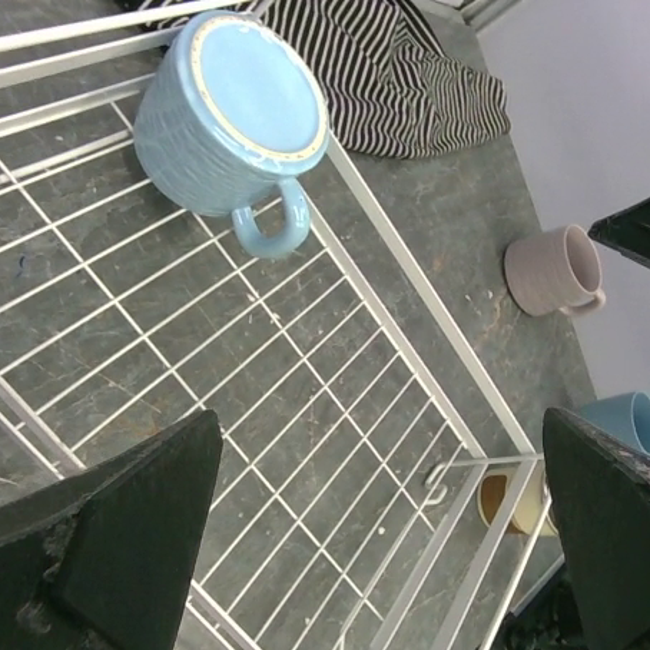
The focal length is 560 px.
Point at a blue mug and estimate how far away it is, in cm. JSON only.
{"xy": [232, 120], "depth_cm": 30.6}
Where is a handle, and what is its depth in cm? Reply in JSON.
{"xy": [261, 246], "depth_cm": 36.7}
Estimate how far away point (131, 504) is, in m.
0.095
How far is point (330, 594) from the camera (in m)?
0.430
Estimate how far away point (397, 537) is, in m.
0.490
